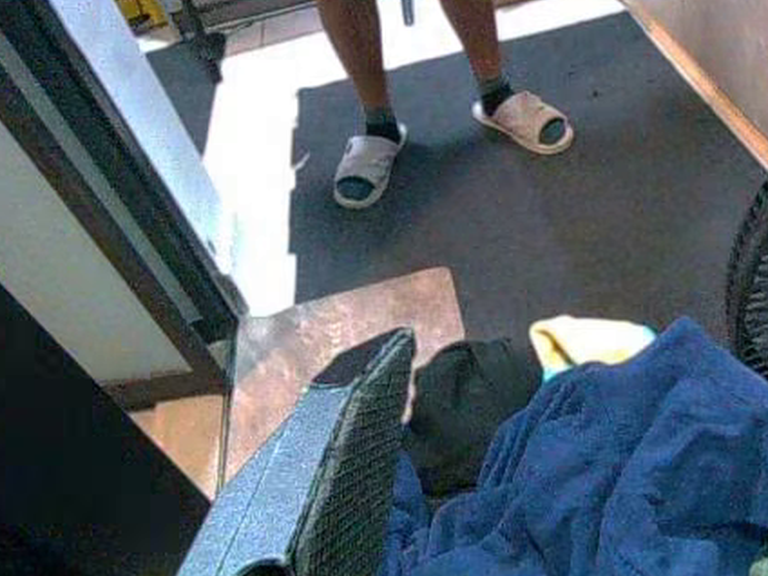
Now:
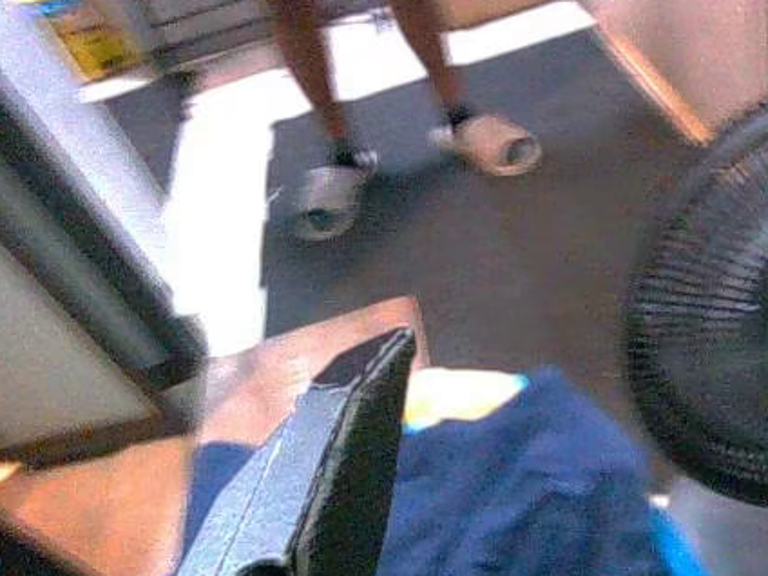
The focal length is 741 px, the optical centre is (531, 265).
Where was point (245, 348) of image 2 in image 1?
[278, 311]
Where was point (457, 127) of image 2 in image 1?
[492, 103]
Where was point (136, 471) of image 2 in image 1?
[170, 428]
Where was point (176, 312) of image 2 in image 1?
[214, 271]
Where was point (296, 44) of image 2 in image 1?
[344, 10]
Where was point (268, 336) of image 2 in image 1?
[299, 301]
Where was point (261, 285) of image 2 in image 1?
[291, 251]
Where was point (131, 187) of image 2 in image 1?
[174, 143]
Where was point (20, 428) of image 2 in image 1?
hidden
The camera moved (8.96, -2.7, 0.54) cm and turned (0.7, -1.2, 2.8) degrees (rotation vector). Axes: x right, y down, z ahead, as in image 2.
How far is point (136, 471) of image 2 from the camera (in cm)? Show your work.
Match in image 1: (170, 428)
Lens distortion: small
Without the rotation = (170, 428) rotated by (-0.7, 1.2, -2.8) degrees = (197, 453)
Parallax in x = 197 − 136 = 61 px
Pixels from centre = 197 − 531 = -334 px
Depth = (focal length × move right − pixels from centre × move ahead) ÷ parallax = (741 × 8.96 − (-334) × 0.54) ÷ 61 = (6639.36 − (-180.36)) ÷ 61 = 6819.72 ÷ 61 = 111.8 cm
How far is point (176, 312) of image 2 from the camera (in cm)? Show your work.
Match in image 1: (214, 271)
Lens distortion: small
Without the rotation = (214, 271) rotated by (-0.7, 1.2, -2.8) degrees = (233, 295)
Parallax in x = 233 − 176 = 57 px
Pixels from centre = 233 − 531 = -298 px
Depth = (focal length × move right − pixels from centre × move ahead) ÷ parallax = (741 × 8.96 − (-298) × 0.54) ÷ 57 = (6639.36 − (-160.92)) ÷ 57 = 6800.28 ÷ 57 = 119.3 cm
